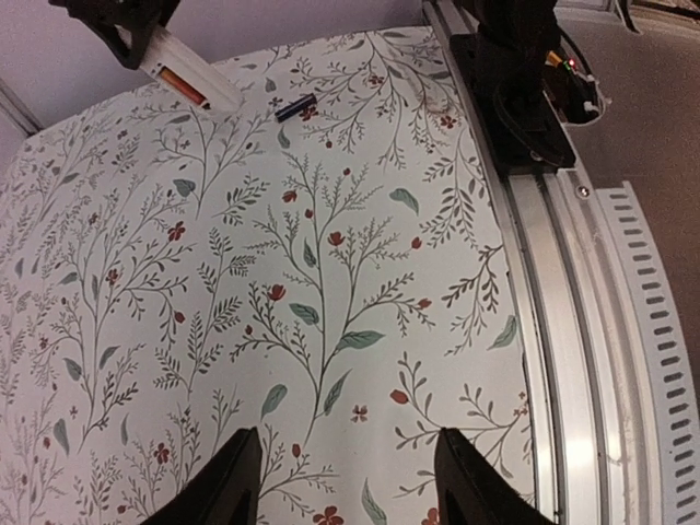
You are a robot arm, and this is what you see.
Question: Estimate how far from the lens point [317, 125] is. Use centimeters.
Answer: The depth is 32.5cm.

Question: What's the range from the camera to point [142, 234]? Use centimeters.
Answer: Around 30.4cm.

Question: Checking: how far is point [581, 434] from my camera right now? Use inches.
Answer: Roughly 6.9in.

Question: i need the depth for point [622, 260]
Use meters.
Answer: Looks like 0.217m.

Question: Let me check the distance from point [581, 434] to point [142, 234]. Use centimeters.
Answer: Approximately 37.2cm.

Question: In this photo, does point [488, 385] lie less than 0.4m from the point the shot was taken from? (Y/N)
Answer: Y.

